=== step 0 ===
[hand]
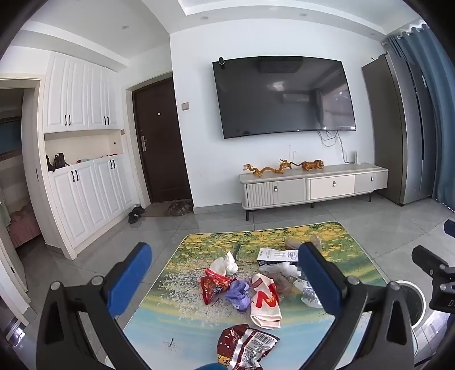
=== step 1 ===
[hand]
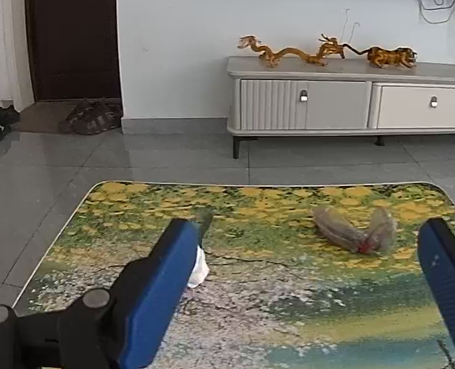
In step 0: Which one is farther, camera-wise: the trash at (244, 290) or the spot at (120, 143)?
spot at (120, 143)
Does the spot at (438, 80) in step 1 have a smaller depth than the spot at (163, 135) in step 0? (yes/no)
yes
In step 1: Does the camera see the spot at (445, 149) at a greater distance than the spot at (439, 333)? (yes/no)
yes
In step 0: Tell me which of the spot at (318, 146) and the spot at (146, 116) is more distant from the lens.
spot at (146, 116)
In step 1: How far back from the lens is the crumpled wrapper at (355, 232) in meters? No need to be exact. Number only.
0.4
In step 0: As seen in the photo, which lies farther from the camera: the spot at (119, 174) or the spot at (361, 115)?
spot at (119, 174)
